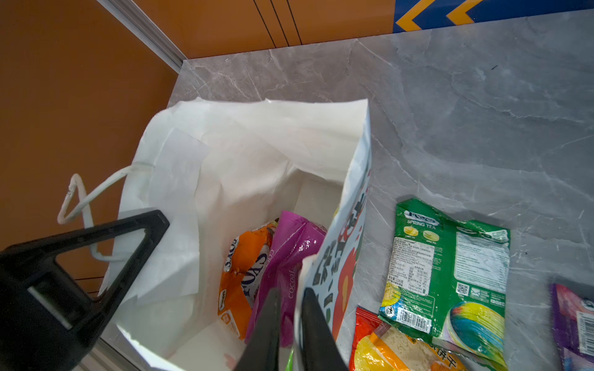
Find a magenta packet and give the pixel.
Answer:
(282,266)

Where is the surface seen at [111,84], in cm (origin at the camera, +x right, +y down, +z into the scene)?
(-45.2, -22.5, 52.7)

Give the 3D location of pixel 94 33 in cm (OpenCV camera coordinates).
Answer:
(-45.4, -31.7, 48.3)

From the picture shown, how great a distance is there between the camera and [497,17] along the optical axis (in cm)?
36.0

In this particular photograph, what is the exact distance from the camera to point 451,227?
280mm

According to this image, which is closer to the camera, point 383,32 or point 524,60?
point 524,60

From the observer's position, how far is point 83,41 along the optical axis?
0.468 meters

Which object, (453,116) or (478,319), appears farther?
(453,116)

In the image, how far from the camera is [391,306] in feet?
0.908

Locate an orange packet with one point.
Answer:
[244, 273]

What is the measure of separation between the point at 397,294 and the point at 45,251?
337 millimetres

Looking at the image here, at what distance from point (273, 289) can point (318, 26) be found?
1.709ft

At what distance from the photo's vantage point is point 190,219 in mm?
177

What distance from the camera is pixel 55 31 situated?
0.430 m

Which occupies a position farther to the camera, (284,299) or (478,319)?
(478,319)

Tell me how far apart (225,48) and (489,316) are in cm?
73.0

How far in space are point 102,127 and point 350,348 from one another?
0.694 meters

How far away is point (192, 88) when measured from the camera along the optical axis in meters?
0.590

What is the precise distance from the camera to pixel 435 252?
0.271 m
